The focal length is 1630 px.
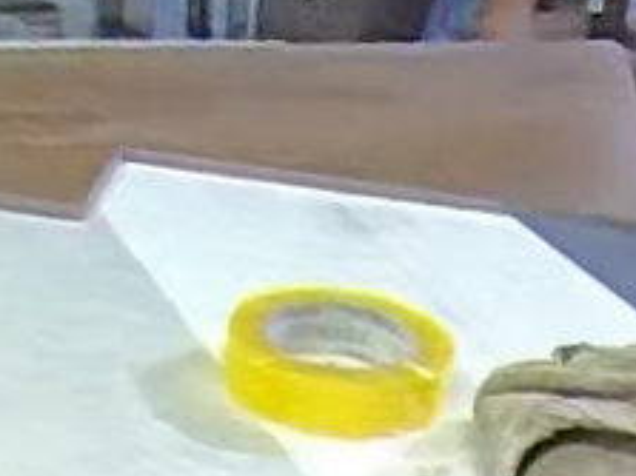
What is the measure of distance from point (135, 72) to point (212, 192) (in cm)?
26.1

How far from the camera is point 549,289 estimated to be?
1187 mm

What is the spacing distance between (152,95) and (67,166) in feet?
0.489

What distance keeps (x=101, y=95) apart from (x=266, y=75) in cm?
14.5

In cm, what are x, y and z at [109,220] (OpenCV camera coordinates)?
(-13.9, -1.1, 108.9)

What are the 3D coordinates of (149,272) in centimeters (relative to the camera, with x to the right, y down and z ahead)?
(-10.9, 2.2, 105.3)

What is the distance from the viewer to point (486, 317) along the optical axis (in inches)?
46.85

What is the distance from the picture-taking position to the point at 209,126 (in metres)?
1.378

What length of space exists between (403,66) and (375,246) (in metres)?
0.357

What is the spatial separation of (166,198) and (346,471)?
372mm

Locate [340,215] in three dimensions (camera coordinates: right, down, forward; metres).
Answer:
(0.016, -0.016, 1.168)

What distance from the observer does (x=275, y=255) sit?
45.45 inches

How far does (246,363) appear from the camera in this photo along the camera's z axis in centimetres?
84.7

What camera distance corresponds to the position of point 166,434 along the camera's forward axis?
819 mm

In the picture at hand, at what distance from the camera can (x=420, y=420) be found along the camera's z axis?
851mm

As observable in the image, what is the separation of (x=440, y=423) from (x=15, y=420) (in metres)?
0.221

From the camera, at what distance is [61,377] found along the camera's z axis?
86.0cm

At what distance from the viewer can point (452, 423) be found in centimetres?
86.0
